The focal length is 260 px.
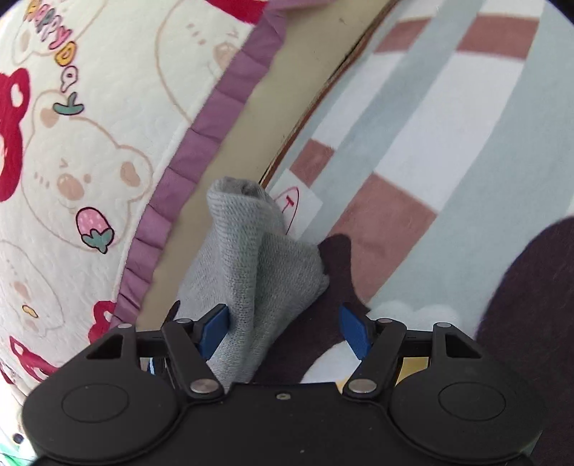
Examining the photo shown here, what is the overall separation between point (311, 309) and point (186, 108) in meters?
0.255

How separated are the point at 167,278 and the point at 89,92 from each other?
29.3cm

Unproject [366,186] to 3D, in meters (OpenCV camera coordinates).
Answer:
(0.060, -0.047, 0.183)

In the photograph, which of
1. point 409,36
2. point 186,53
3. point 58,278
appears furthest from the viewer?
point 58,278

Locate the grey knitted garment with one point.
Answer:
(250, 258)

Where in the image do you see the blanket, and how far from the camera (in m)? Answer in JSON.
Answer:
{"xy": [448, 125], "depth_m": 0.134}

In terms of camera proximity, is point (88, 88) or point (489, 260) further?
point (88, 88)

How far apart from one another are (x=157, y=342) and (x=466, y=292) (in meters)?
0.129

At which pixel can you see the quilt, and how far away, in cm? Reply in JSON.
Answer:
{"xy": [89, 143], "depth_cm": 24.9}

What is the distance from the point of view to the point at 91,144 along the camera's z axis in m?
0.251

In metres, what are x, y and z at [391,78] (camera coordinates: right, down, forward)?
(0.099, -0.158, 0.194)

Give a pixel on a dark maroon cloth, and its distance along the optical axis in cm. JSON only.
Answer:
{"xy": [337, 265], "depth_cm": 18.1}

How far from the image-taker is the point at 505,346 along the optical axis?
77mm

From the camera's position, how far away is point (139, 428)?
0.127 ft

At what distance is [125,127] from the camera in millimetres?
254

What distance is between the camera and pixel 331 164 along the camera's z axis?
228 millimetres

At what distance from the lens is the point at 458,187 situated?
0.121 metres

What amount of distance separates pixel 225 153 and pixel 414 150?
0.228 meters

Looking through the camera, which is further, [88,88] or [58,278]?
[58,278]

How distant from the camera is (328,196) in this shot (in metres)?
0.217

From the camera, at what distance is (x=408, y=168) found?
0.155 metres
